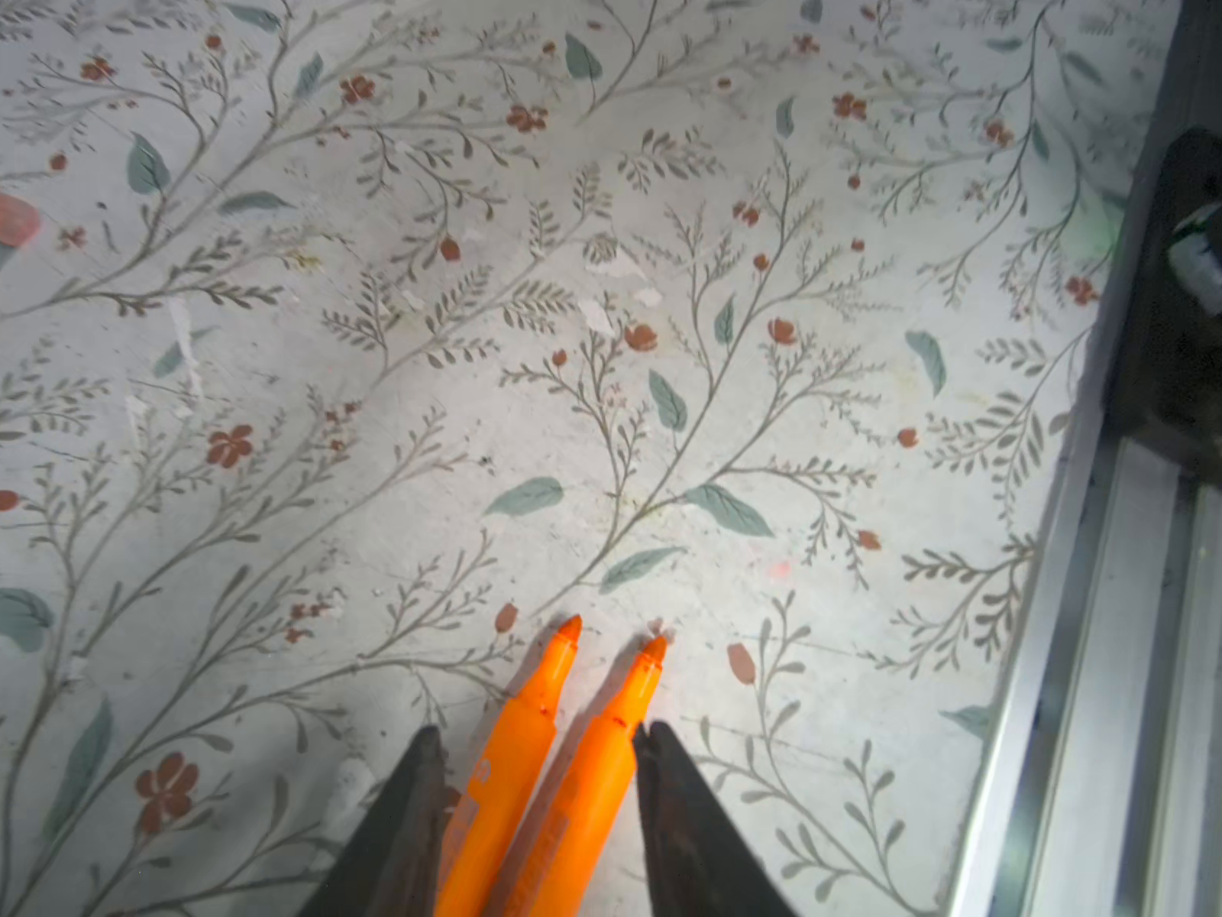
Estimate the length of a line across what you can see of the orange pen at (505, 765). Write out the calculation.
Actual size ≈ 1.5 cm
Endpoints: (480, 755), (537, 779)
Apparent size = √((537 - 480)² + (779 - 755)²) = 62 px
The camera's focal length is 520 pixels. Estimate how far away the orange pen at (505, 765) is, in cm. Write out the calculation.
Depth = focal length × actual size / apparent size = 520 × 1.5 / 62 = 12.6 cm
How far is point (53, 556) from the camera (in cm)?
14.5
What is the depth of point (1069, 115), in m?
0.272
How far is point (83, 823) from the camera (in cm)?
12.4
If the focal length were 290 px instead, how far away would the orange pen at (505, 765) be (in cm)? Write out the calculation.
Depth = focal length × actual size / apparent size = 290 × 1.5 / 62 = 7.0 cm
